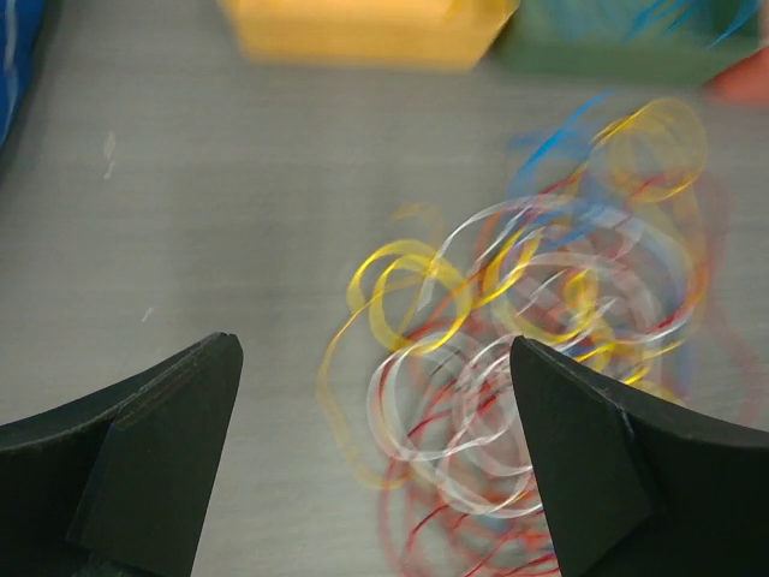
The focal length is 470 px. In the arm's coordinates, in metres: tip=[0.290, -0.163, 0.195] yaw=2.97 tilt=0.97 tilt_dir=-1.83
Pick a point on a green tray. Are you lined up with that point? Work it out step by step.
Green tray: pixel (532, 45)
Where the gripper would land if it went straight down: (344, 339)
Gap right in the picture ≈ 0.124 m
Gap up in the picture ≈ 0.197 m
Picture right, in the arm's axes = (cos(yaw), sin(yaw)) = (cos(2.97), sin(2.97)) = (-0.985, 0.171)
Picture up, in the arm's axes = (-sin(yaw), cos(yaw)) = (-0.171, -0.985)
Move = gap right * picture right + gap up * picture up = 0.124 * (-0.985, 0.171) + 0.197 * (-0.171, -0.985) = (-0.156, -0.173) m
Goal = tip + move = (0.290, -0.163) + (-0.156, -0.173) = (0.134, -0.336) m
Length of the move = sqrt((-0.156)^2 + (-0.173)^2) = 0.233 m
Lined up (within 0.02 m)? 0.233 >= 0.02, so no
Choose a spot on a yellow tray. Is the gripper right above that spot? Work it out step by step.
Yellow tray: pixel (401, 33)
Where the gripper would land if it went straight down: (344, 339)
Gap right in the picture ≈ 0.035 m
Gap up in the picture ≈ 0.201 m
Picture right, in the arm's axes = (cos(yaw), sin(yaw)) = (cos(2.97), sin(2.97)) = (-0.985, 0.171)
Picture up, in the arm's axes = (-sin(yaw), cos(yaw)) = (-0.171, -0.985)
Move = gap right * picture right + gap up * picture up = 0.035 * (-0.985, 0.171) + 0.201 * (-0.171, -0.985) = (-0.069, -0.192) m
Goal = tip + move = (0.290, -0.163) + (-0.069, -0.192) = (0.221, -0.355) m
Length of the move = sqrt((-0.069)^2 + (-0.192)^2) = 0.204 m
Lined up (within 0.02 m)? 0.204 >= 0.02, so no
